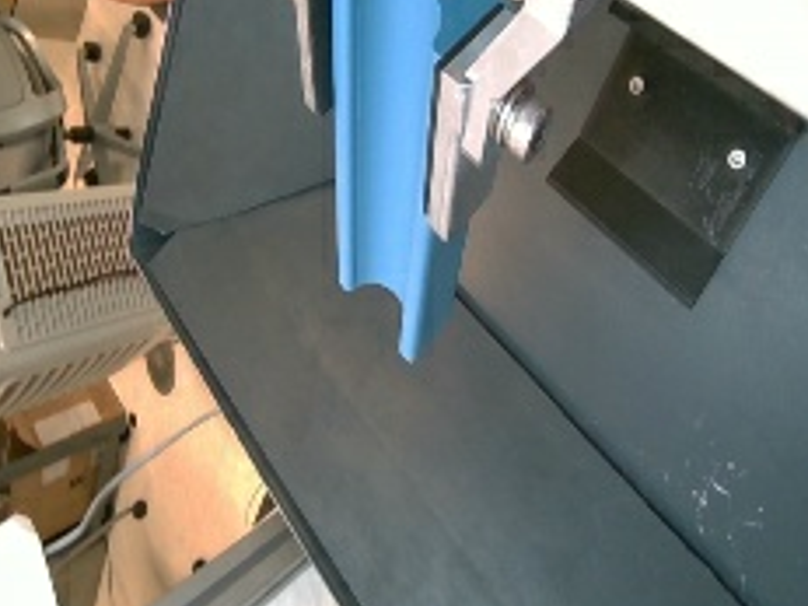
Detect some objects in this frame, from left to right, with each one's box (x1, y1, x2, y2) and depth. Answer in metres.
- brown cardboard box: [3, 385, 122, 539]; 2.301 m
- gray chair: [66, 11, 150, 186]; 2.086 m
- black metal bracket: [549, 4, 805, 305]; 0.384 m

